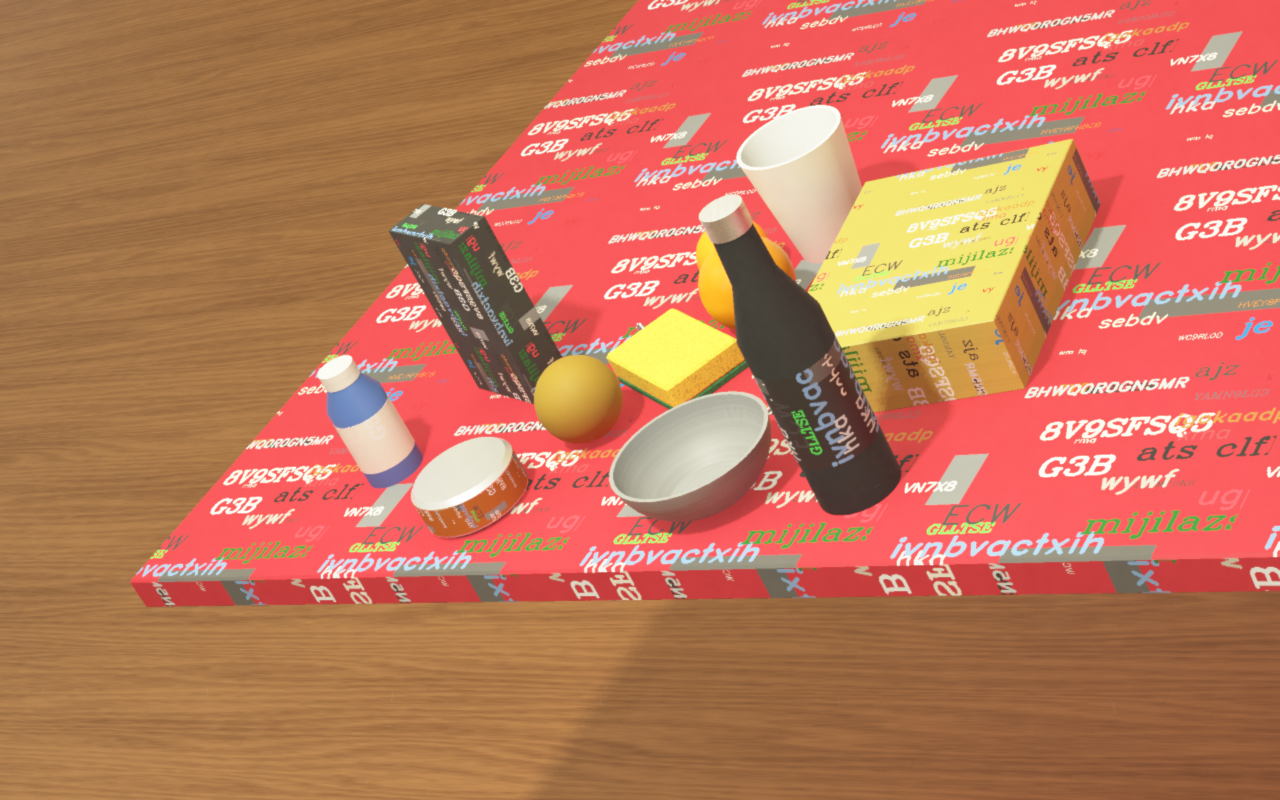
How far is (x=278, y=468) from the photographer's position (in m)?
2.259

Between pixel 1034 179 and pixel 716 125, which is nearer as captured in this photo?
pixel 1034 179

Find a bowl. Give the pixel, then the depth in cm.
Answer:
[694,458], 195.0 cm

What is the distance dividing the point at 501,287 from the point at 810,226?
24.3cm

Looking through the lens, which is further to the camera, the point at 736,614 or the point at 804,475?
the point at 736,614

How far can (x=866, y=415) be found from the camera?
70.82 inches

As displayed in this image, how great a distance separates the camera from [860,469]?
70.92 inches

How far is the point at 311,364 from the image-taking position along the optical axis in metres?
4.099

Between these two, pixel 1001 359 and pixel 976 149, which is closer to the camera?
pixel 1001 359

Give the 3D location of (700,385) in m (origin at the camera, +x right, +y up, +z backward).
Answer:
(0.045, 0.011, -2.030)

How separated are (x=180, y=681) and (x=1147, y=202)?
184.5cm

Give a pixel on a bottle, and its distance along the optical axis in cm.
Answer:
[369,424], 211.7 cm

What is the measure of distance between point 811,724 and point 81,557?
1467 mm

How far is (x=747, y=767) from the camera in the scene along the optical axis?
2.805 m

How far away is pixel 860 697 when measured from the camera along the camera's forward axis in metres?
2.817

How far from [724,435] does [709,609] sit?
1.151 metres

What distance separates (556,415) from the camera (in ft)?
6.636

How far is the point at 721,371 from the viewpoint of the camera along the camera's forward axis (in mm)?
2035

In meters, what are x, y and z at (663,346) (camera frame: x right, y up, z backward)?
(0.018, 0.041, -2.074)
